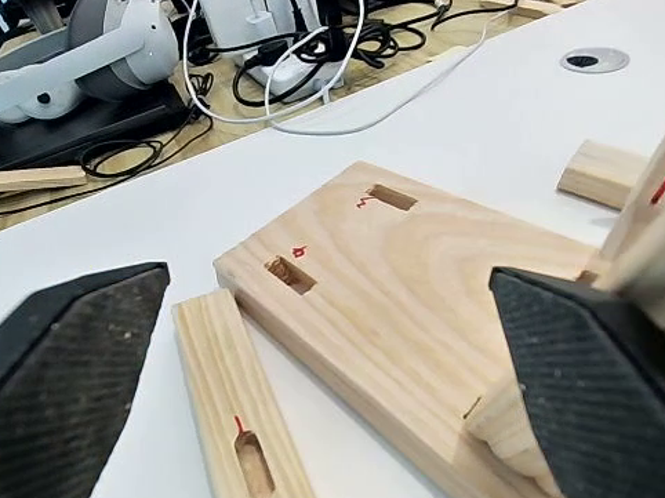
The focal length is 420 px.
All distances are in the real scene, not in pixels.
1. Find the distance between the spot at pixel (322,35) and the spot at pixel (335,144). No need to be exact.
about 16 centimeters
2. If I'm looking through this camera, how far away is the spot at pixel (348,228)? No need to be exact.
about 27 centimeters
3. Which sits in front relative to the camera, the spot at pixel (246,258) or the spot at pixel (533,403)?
the spot at pixel (533,403)
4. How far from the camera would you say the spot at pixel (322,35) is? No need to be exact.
about 48 centimeters
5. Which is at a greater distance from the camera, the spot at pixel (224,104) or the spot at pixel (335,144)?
the spot at pixel (224,104)
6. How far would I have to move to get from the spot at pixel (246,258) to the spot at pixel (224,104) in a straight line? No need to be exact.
about 33 centimeters
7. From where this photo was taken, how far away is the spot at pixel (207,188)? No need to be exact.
about 38 centimeters
